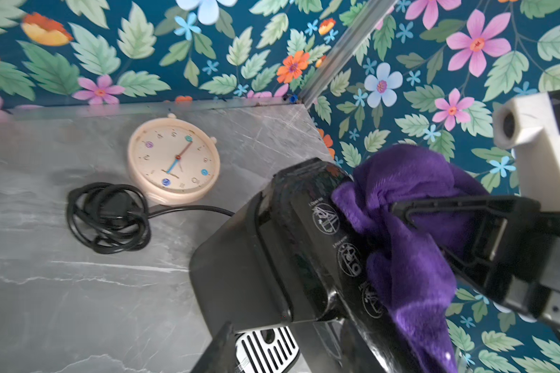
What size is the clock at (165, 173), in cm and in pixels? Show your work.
Real size: about 13.1 cm
Edges: (151, 200), (191, 124)
Size in pixels = sqrt((191 - 151)^2 + (200 - 124)^2) = 86 px
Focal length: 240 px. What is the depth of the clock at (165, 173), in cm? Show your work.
Distance from the camera = focal length * real size / size in pixels = 240 * 13.1 / 86 = 36.6 cm
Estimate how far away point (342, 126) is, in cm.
64.6
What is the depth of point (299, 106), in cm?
62.0
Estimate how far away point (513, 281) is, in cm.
13.6
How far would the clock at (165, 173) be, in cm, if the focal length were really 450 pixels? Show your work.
Distance from the camera = focal length * real size / size in pixels = 450 * 13.1 / 86 = 68.5 cm
